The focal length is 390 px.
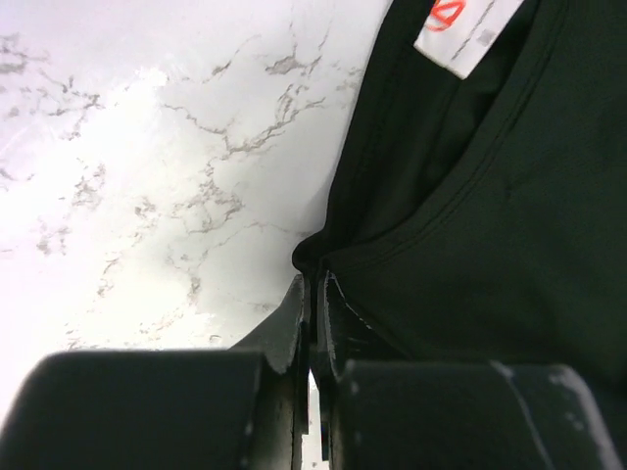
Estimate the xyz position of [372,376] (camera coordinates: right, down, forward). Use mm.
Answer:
(5, 12, 33)

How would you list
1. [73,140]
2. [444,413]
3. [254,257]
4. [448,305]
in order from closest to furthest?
[444,413] → [73,140] → [254,257] → [448,305]

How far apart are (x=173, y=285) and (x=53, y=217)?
46mm

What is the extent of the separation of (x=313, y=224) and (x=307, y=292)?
3.9 cm

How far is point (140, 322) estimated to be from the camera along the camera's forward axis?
0.15 metres

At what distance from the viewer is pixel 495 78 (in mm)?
154

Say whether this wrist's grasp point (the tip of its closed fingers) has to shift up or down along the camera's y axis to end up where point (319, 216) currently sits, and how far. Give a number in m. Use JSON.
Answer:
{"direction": "up", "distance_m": 0.026}

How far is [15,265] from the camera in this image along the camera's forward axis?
128 mm

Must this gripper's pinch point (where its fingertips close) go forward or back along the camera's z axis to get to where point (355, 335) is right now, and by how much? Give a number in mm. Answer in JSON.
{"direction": "back", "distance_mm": 62}

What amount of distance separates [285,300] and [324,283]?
0.068ft

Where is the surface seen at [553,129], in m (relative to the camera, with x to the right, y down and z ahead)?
(0.102, -0.046, 0.165)

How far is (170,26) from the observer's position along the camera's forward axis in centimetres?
12.0

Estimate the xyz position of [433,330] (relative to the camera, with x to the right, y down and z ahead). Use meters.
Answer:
(0.054, 0.044, 0.181)

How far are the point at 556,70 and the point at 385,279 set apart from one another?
0.370ft

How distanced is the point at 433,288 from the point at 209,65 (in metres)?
0.13

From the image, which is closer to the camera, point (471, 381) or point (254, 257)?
point (471, 381)

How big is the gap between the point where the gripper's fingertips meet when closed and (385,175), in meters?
0.05

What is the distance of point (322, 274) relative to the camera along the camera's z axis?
0.14 meters

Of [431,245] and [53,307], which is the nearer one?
[53,307]

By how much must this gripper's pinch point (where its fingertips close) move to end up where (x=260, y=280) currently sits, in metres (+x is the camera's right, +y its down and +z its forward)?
(-0.022, -0.001, 0.005)

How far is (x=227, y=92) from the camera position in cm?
13.0

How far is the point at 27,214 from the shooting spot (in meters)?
0.12

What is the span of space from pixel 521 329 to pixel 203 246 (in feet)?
0.51

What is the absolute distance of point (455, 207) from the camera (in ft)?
0.54

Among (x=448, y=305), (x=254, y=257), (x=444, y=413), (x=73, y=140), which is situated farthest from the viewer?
(x=448, y=305)

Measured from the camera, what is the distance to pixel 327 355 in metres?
0.07
